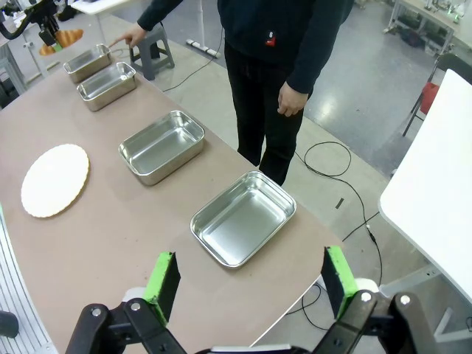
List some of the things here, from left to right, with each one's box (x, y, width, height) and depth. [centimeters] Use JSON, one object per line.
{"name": "white round plate", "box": [21, 144, 68, 74], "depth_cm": 57.9}
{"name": "silver metal tray", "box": [63, 44, 48, 39], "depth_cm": 78.4}
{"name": "silver metal tray", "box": [77, 62, 59, 49], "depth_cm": 78.9}
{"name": "silver metal tray", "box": [119, 111, 85, 74], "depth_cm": 63.5}
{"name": "gray plastic stool", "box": [130, 24, 45, 56], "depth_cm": 205.0}
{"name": "silver metal tray", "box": [190, 171, 106, 97], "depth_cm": 53.0}
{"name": "white table", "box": [379, 70, 93, 271], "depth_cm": 56.4}

